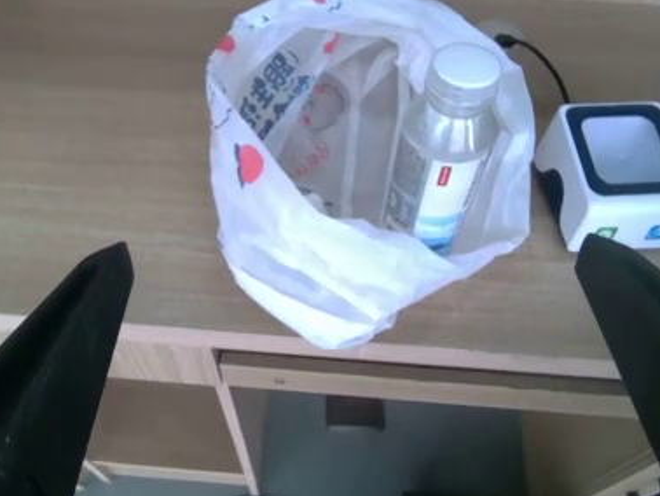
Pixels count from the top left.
Relative to the camera, what is the 3D location of the bottle? Give three values in inches along the axes x right, y down, z forward.
Answer: (3.3, -3.3, 12.5)
